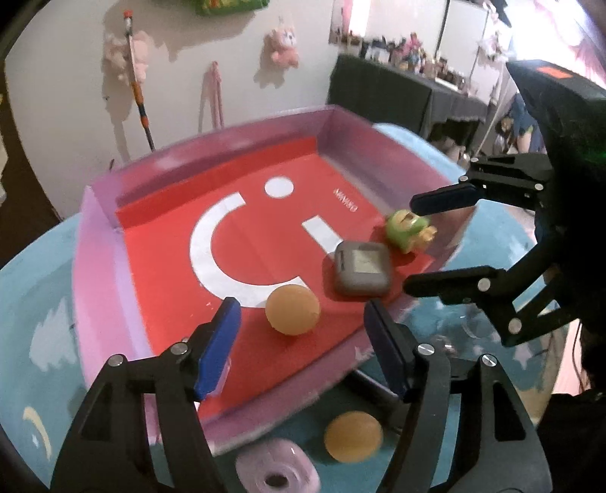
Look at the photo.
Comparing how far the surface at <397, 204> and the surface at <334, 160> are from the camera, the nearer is the surface at <397, 204>.
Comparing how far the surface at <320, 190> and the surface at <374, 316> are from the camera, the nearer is the surface at <374, 316>.
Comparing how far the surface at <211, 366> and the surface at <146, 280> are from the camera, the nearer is the surface at <211, 366>.
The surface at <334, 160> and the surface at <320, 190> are 3 inches apart.
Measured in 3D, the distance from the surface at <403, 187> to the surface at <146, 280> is 11 inches.
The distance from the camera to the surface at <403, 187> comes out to 10 inches.
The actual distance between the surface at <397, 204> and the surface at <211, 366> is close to 10 inches.
